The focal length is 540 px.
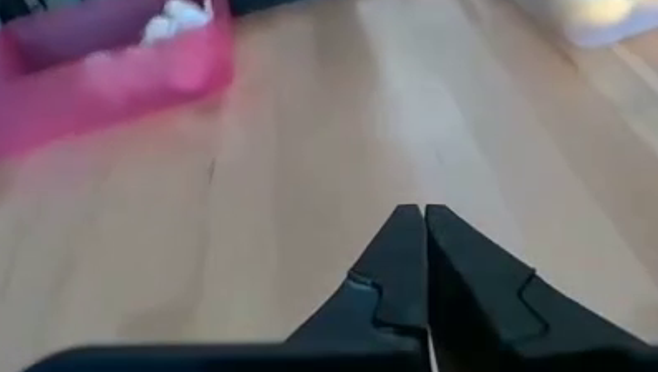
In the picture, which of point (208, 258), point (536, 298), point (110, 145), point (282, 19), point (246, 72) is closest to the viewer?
point (536, 298)

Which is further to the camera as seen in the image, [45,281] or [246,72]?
[246,72]

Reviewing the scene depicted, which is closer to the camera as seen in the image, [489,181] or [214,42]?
[489,181]

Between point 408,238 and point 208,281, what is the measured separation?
0.844ft

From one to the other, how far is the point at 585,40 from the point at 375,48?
182 millimetres

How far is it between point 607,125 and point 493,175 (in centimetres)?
8.5

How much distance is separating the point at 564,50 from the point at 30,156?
472mm

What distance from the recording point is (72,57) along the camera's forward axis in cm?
63.8

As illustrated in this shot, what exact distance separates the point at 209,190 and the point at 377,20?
25.9 cm

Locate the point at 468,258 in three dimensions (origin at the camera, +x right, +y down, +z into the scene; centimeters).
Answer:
(2.1, 1.1, 8.0)

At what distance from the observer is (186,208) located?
0.385m

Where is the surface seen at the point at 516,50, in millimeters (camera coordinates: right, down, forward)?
(155, -111, 429)

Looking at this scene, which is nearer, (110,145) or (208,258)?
(208,258)

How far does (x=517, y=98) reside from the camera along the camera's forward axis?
0.381 meters

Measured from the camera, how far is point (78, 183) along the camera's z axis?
0.446 meters

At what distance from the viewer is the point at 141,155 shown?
1.491 ft

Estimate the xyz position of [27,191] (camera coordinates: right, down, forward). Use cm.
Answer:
(-24.6, 0.4, 45.9)

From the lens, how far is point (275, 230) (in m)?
0.346

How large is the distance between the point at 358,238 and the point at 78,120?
32.0 centimetres

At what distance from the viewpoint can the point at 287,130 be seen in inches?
16.81

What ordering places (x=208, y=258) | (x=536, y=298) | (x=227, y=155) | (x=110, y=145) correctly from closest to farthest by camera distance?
(x=536, y=298)
(x=208, y=258)
(x=227, y=155)
(x=110, y=145)

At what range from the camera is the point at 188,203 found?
39.0cm

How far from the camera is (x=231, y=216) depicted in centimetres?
36.6
